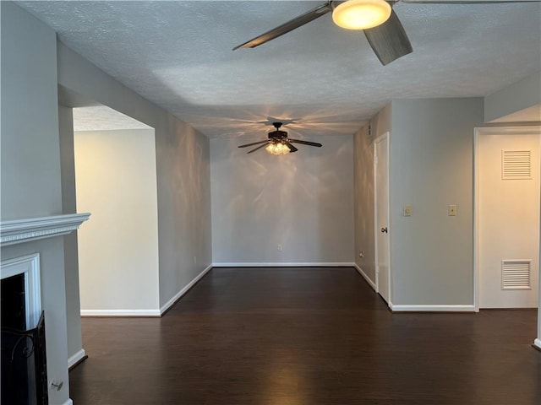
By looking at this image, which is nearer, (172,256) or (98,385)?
(98,385)

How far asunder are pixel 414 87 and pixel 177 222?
3.19 meters

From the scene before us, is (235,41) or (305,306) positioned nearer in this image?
(235,41)

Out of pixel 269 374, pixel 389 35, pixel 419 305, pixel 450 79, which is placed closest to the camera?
pixel 389 35

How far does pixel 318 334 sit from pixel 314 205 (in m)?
3.27

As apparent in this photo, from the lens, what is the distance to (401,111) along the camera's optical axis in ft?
12.5

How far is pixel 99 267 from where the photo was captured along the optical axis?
153 inches

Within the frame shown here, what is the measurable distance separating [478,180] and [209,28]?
11.1 feet

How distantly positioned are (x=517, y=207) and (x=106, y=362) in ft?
14.9

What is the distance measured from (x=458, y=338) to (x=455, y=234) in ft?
3.84

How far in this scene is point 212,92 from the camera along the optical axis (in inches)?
131

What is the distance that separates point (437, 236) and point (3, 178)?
389 centimetres

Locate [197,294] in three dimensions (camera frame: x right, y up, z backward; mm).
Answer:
(-1020, -1279, -4758)

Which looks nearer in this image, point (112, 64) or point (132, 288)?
point (112, 64)

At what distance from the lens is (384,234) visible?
4.23 m

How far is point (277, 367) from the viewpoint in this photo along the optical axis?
2.72 metres

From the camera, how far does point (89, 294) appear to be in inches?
154

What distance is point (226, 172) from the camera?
643 centimetres

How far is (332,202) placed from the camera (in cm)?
631

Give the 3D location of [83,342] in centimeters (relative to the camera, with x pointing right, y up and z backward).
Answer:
(-179, -135, -326)

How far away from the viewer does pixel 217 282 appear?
5395 millimetres

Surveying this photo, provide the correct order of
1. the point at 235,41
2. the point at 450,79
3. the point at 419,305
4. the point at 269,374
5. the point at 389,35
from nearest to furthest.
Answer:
the point at 389,35 → the point at 235,41 → the point at 269,374 → the point at 450,79 → the point at 419,305

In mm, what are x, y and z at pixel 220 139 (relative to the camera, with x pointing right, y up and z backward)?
(-939, 1175, -6367)
